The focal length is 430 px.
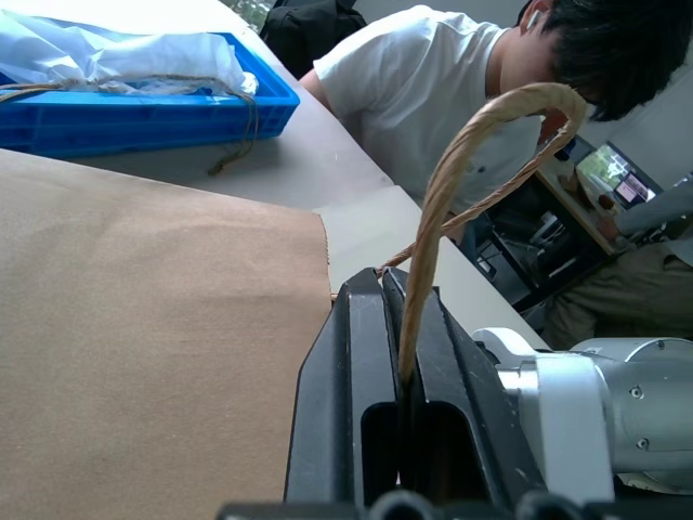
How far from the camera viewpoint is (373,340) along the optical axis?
0.07m

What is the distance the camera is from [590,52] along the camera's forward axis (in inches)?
21.72

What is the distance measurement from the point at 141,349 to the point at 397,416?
0.320 ft

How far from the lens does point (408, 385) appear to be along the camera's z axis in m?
0.06

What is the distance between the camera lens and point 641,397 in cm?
17.4

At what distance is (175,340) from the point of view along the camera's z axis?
0.435 ft

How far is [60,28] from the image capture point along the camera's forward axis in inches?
11.90

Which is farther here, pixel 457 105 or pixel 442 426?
pixel 457 105

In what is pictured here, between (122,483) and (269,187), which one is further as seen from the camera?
(269,187)

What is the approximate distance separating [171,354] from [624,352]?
19.0 centimetres

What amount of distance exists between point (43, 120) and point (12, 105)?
1.00 inches

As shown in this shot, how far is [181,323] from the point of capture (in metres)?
0.14

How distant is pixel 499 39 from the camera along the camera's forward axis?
714mm

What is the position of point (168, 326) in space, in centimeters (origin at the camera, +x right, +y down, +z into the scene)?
(-5.6, 2.0, 13.4)

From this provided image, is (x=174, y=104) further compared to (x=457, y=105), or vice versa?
(x=457, y=105)

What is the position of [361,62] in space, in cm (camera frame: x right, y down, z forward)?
(2.6, -35.3, 74.8)

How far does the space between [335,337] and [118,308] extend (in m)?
0.10
